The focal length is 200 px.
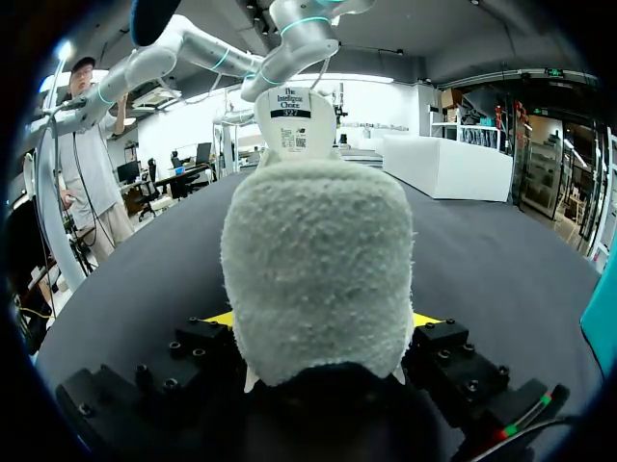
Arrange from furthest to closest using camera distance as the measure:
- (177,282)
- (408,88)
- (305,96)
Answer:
(408,88) → (177,282) → (305,96)

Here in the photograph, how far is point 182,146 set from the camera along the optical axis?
3902 millimetres

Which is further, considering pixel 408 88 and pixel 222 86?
pixel 408 88

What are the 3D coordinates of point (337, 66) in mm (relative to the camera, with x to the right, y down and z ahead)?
(340, -3905, 3418)

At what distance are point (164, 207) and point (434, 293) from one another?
10.818 feet

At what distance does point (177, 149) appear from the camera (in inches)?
153.44

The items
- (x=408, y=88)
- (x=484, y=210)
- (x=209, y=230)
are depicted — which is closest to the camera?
(x=209, y=230)

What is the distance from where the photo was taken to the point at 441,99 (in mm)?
3507

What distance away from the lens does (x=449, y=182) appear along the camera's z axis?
38.7 cm

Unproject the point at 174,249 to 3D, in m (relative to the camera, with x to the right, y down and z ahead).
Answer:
(-0.214, 0.019, 0.236)

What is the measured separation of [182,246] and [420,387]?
12.22 inches

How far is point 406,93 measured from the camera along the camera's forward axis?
3728mm

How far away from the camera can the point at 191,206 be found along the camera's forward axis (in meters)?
0.427

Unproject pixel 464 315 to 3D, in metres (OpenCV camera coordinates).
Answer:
(0.116, 0.064, 0.128)

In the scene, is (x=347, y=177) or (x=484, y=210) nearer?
(x=347, y=177)

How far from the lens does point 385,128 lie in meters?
3.515

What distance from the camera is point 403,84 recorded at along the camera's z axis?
3626 millimetres

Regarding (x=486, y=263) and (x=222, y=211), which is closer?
(x=486, y=263)

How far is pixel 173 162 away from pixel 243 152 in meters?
1.704

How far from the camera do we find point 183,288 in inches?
6.54

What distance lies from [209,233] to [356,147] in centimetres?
258.0

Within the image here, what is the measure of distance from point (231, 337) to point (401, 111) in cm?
528.4

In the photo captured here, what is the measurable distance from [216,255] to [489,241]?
0.382 m
